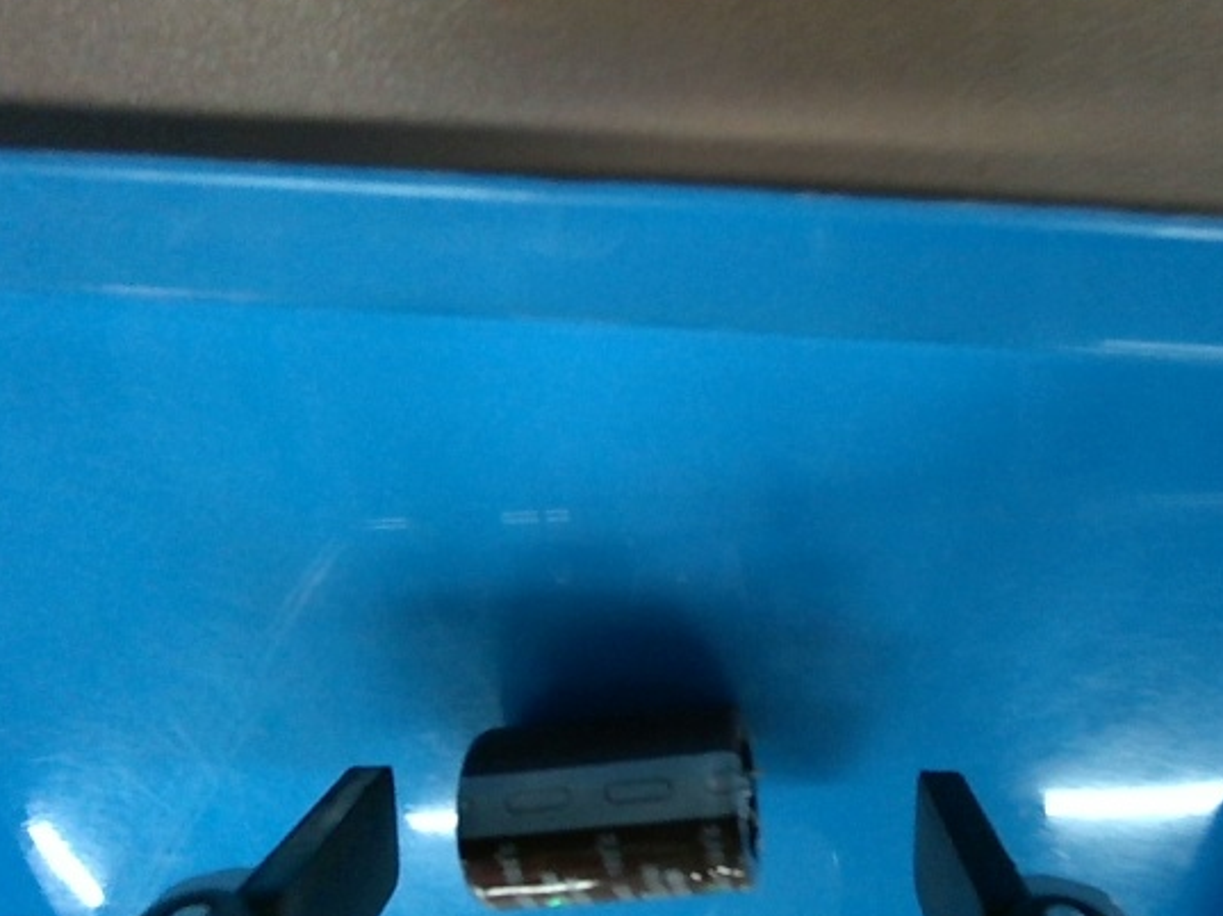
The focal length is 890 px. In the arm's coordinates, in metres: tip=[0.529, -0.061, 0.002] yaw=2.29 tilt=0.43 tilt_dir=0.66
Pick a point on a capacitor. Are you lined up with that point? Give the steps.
Capacitor: at (613, 810)
Going straight down, the gripper lands at: (655, 819)
Gap right in the picture ≈ -0.004 m
Gap up in the picture ≈ 0.021 m
Picture right, in the arm's axes = (cos(yaw), sin(yaw)) = (cos(2.29), sin(2.29)) = (-0.659, 0.752)
Picture up, in the arm's axes = (-sin(yaw), cos(yaw)) = (-0.752, -0.659)
Move = gap right * picture right + gap up * picture up = -0.004 * (-0.659, 0.752) + 0.021 * (-0.752, -0.659) = (-0.013, -0.017) m
Target = tip + move = (0.529, -0.061) + (-0.013, -0.017) = (0.516, -0.078) m
Distance to move = sqrt((-0.013)^2 + (-0.017)^2) = 0.021 m
Lined up (within 0.02 m)? 0.021 >= 0.02, so no
